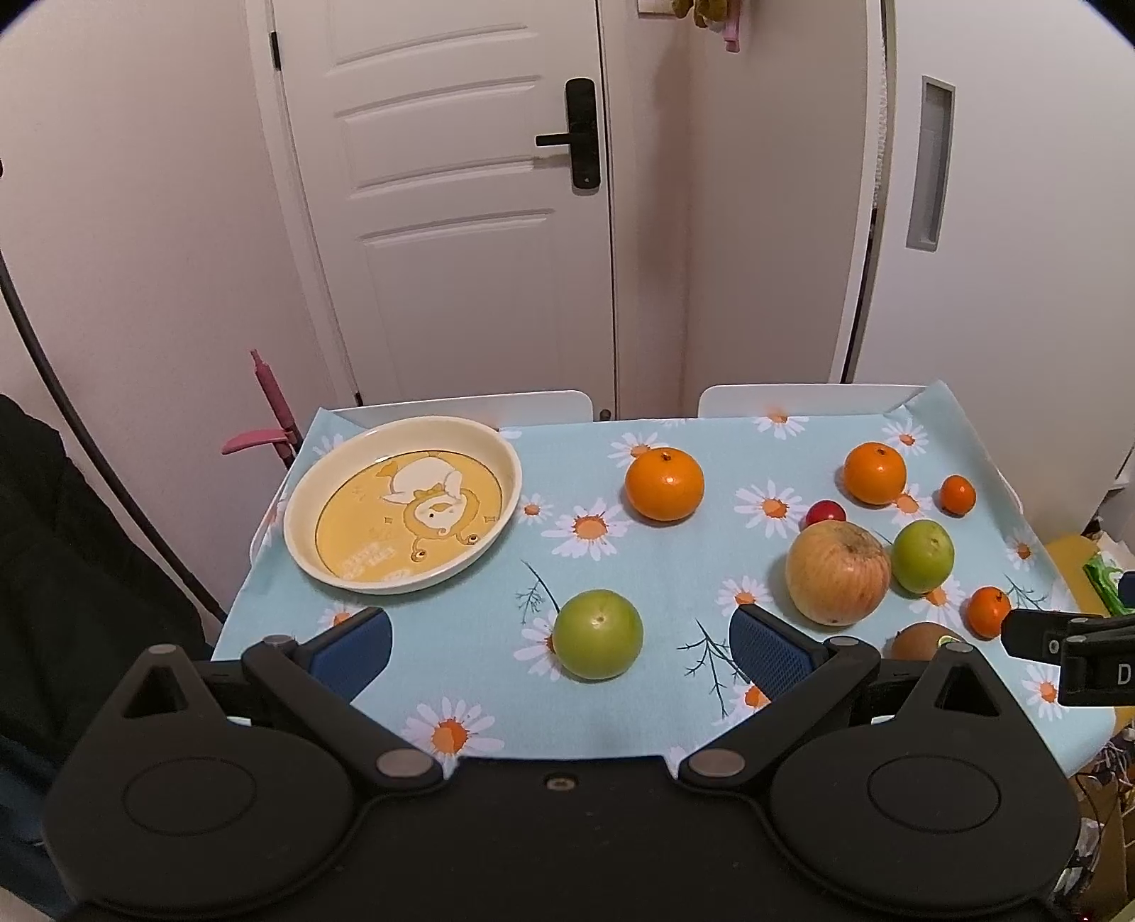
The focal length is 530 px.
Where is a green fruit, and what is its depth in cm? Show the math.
Pixel: (596, 635)
Edge pixels: (574, 673), (621, 596)
Size in the image = √((621 − 574)² + (673 − 596)²) = 90 px
Actual size ≈ 5.3 cm
Distance from the camera = focal length × actual size / size in the image = 530 × 5.3 / 90 = 31.2 cm
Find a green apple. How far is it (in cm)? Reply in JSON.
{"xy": [920, 555], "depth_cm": 31.1}
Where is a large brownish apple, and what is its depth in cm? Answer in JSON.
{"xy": [837, 568], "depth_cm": 28.9}
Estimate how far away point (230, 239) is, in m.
0.888
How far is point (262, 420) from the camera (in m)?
1.082
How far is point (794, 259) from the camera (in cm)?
60.0
